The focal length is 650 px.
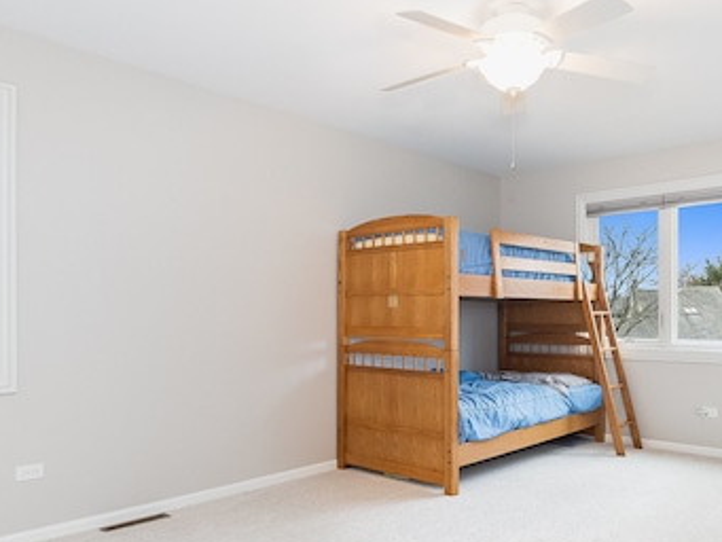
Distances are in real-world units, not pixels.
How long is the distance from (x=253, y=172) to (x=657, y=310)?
326 centimetres

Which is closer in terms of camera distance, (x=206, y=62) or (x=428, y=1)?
(x=428, y=1)

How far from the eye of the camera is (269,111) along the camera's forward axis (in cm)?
433

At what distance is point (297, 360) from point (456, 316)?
44.8 inches

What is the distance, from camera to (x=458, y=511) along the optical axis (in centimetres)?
341

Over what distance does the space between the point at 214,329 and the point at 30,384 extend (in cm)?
99

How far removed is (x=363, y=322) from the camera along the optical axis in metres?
4.46

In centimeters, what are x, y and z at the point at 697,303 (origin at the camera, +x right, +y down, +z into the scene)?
(263, 25, 471)

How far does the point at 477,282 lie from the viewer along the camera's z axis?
4.20m

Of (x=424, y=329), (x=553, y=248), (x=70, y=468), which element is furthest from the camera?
(x=553, y=248)

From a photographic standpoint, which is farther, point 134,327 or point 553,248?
point 553,248

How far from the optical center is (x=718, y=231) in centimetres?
462

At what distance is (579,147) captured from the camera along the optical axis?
4.90 metres

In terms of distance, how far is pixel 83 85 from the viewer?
356cm

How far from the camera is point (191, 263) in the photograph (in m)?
3.89

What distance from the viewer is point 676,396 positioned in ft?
15.3

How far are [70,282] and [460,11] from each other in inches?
90.1

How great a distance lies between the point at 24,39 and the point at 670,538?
3877 mm

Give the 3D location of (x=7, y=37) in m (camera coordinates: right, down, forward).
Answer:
(-1.60, -1.07, 3.35)

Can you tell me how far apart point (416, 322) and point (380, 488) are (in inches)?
41.3

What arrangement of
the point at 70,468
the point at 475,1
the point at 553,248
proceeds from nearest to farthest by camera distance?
the point at 475,1 < the point at 70,468 < the point at 553,248

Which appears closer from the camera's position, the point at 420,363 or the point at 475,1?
the point at 475,1

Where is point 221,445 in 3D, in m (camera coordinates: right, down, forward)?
(-0.81, 1.05, 3.94)
